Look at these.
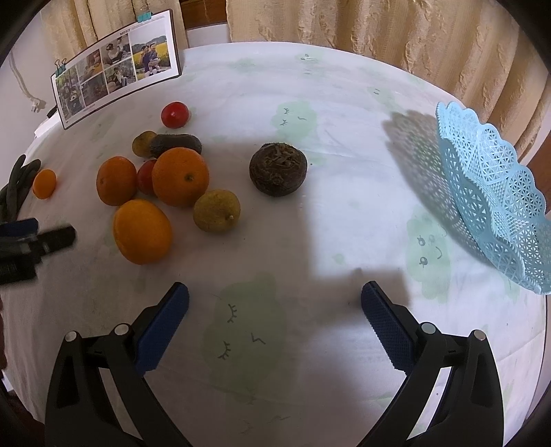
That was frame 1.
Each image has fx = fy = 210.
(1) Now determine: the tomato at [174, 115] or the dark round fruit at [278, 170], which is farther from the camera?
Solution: The tomato is further away.
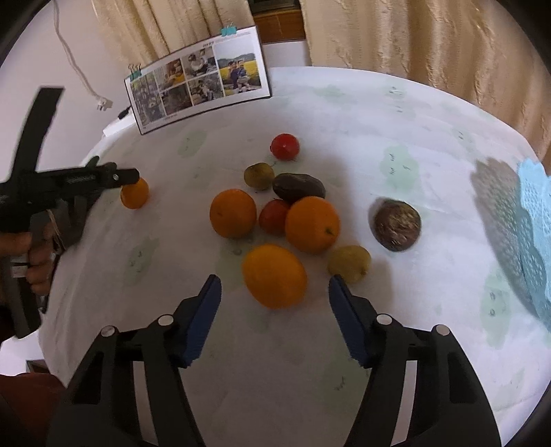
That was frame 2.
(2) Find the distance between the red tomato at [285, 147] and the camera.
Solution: 202 mm or so.
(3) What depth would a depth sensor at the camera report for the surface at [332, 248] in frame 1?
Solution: 124 mm from the camera.
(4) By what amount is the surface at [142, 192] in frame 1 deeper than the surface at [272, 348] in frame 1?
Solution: My estimate is 37 mm.
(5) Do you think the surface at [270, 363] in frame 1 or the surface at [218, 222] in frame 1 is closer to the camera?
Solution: The closer one is the surface at [270, 363] in frame 1.
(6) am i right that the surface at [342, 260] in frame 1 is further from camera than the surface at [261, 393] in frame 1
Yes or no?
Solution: Yes
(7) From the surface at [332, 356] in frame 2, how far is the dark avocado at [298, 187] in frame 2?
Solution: It's about 124 mm.
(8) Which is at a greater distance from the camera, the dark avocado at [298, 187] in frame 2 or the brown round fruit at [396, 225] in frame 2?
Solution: The dark avocado is the farther one.
